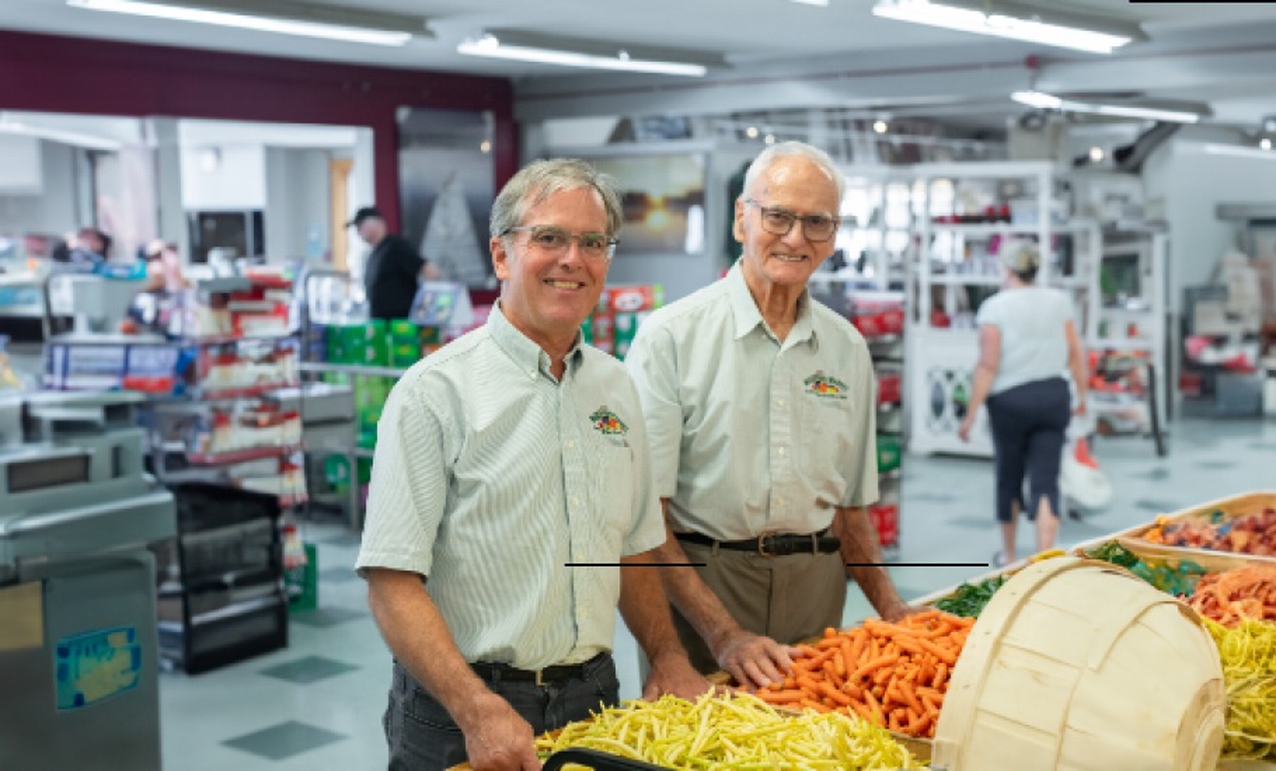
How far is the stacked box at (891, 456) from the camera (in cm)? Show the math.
Edge pixels: (885, 433), (885, 473)
Real size ≈ 22.9 cm
Size in the image = 473 - 433 = 40 px
Focal length ≈ 1470 px
Depth = focal length * real size / size in the image = 1470 * 22.9 / 40 = 841.6 cm
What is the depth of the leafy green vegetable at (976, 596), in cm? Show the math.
Edge pixels: (934, 606), (1009, 576)
Real size ≈ 20.7 cm
Size in the image = sqrt((1009 - 934)^2 + (606 - 576)^2) = 81 px
Depth = focal length * real size / size in the image = 1470 * 20.7 / 81 = 375.7 cm
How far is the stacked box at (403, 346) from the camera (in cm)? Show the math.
Edge pixels: (404, 319), (406, 368)
Real size ≈ 31.3 cm
Size in the image = sqrt((406 - 404)^2 + (368 - 319)^2) = 49 px
Depth = focal length * real size / size in the image = 1470 * 31.3 / 49 = 939.0 cm
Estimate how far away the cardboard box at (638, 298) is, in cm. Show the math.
Edge pixels: (608, 300), (663, 296)
Real size ≈ 33.8 cm
Size in the image = sqrt((663 - 608)^2 + (300 - 296)^2) = 55 px
Depth = focal length * real size / size in the image = 1470 * 33.8 / 55 = 903.4 cm
